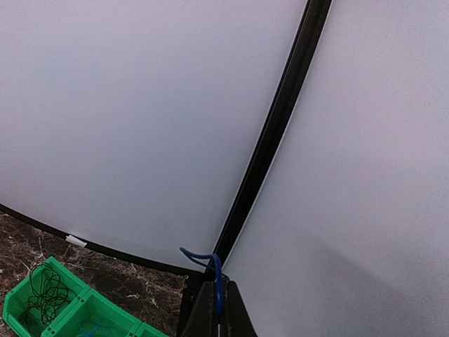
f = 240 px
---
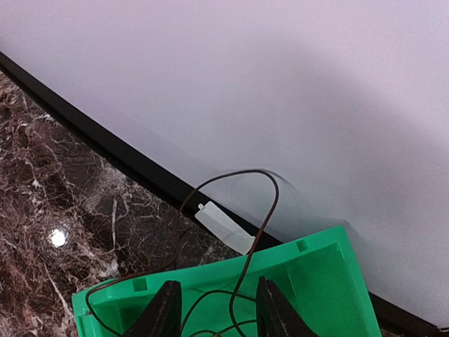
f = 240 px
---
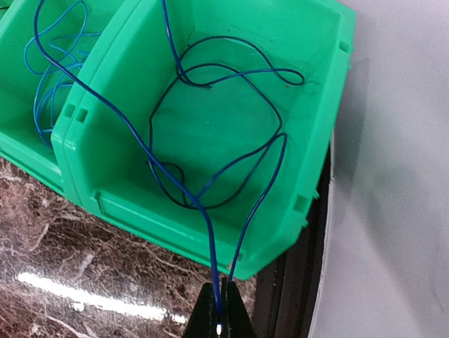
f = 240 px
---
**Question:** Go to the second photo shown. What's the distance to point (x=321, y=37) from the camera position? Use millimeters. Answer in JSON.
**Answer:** {"estimate_mm": 88}

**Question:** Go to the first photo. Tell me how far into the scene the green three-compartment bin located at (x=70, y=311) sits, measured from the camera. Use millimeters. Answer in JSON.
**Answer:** {"estimate_mm": 325}

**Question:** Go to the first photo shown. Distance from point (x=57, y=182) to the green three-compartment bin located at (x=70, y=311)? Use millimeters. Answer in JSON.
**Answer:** {"estimate_mm": 303}

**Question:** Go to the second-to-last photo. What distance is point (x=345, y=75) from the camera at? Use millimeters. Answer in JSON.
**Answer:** {"estimate_mm": 94}

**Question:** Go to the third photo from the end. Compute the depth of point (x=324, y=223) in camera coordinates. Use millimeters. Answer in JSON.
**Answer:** {"estimate_mm": 205}

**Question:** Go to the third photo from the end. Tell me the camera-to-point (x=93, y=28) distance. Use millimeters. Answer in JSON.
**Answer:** {"estimate_mm": 328}

